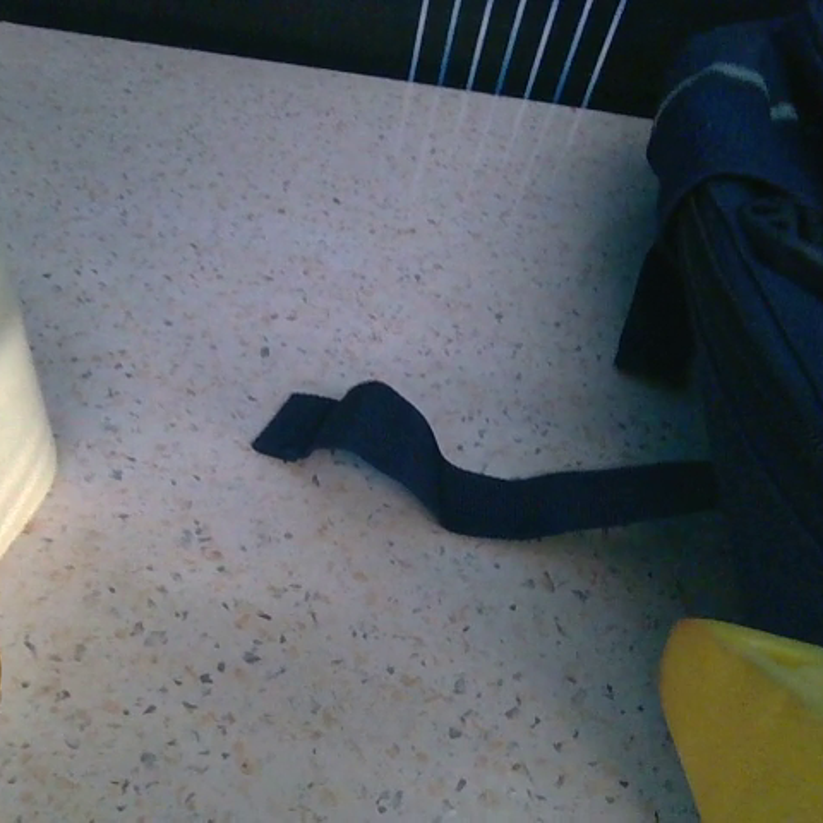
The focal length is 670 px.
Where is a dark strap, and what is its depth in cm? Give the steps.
Pixel: (455, 489)
Edges: (272, 422), (660, 517)
Span in pixels = √((660 - 272)² + (517 - 422)²) = 399 px
Actual span ≈ 12.6 cm
Depth = focal length × actual span / span in pixels = 670 × 12.6 / 399 = 21.2 cm
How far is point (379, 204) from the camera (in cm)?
31.1
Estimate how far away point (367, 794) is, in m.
0.15
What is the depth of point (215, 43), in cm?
42.3
